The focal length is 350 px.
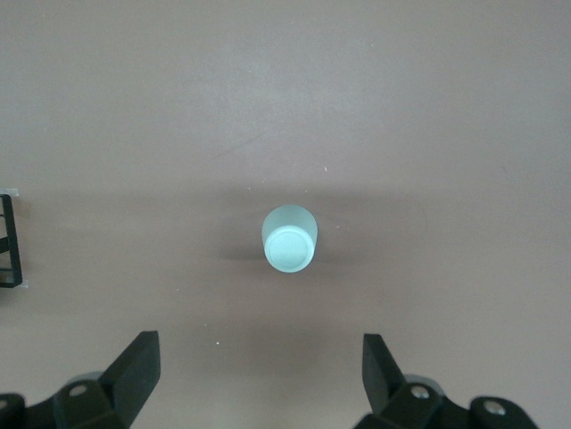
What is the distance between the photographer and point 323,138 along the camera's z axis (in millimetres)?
447

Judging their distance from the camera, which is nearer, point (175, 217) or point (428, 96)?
point (428, 96)

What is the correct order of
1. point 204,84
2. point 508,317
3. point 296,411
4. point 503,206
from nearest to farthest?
point 204,84, point 503,206, point 508,317, point 296,411

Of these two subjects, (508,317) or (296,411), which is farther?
(296,411)

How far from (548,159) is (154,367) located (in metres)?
0.521

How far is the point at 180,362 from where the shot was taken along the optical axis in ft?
1.707

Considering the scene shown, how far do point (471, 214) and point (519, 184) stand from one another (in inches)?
2.85

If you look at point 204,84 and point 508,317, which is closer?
point 204,84

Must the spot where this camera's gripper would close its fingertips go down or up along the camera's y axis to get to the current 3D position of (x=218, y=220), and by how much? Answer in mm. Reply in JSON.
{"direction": "up", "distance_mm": 54}

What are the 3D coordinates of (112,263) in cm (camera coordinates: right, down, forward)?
(-24.8, 6.7, 48.7)

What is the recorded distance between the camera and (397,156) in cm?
45.1

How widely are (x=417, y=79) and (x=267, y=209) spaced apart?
25.3cm

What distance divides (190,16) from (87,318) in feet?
1.447

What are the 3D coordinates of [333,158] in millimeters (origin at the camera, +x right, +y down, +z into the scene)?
(60, -75, 452)

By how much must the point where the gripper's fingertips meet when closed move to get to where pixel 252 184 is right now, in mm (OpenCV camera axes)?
(-35, -101, 297)

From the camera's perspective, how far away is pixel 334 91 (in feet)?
1.424

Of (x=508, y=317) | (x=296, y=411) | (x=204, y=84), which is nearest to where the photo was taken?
(x=204, y=84)

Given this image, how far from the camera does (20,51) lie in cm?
42.8

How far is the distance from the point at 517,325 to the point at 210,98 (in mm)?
538

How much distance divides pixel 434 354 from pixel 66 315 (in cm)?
54.9

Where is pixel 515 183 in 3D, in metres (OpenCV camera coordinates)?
(0.304, -0.043, 0.457)

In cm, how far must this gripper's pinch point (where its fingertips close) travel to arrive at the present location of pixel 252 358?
38.9

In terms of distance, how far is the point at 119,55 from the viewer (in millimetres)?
428

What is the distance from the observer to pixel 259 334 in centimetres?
50.9

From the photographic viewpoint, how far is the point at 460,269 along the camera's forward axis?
0.483m

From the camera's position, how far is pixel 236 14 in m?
0.416

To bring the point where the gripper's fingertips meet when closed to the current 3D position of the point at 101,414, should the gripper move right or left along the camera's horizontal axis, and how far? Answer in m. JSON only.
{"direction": "left", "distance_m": 0.042}
